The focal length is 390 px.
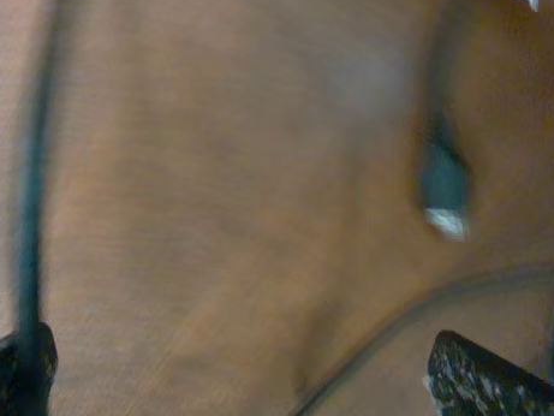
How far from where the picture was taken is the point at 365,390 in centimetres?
23.5

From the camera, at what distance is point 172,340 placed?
0.636 feet

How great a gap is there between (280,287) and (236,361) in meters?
0.049

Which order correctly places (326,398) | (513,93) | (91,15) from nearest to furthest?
1. (91,15)
2. (513,93)
3. (326,398)

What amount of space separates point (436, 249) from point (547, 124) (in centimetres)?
7.9

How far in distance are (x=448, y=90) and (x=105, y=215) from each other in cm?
16.1

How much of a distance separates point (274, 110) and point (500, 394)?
0.410 ft

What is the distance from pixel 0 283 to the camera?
0.538 ft

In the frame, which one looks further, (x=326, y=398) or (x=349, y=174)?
(x=326, y=398)

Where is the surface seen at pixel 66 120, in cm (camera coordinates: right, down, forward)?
(-8.3, -3.4, 14.8)

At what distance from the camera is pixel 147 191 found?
0.164 m

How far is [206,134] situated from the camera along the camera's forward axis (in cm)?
16.1

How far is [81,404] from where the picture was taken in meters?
0.195

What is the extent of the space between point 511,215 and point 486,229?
1.5cm

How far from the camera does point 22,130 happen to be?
0.477 feet

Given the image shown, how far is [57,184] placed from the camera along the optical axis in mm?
155

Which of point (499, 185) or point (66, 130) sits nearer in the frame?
point (66, 130)

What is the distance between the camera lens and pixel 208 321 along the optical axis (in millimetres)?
194

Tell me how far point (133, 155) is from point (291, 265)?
0.090m

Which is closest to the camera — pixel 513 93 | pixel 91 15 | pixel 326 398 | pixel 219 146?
pixel 91 15

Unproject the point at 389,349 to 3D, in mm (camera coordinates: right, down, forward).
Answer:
(64, 81, 227)

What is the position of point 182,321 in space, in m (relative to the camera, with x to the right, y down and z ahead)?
(-0.047, 0.056, 0.191)
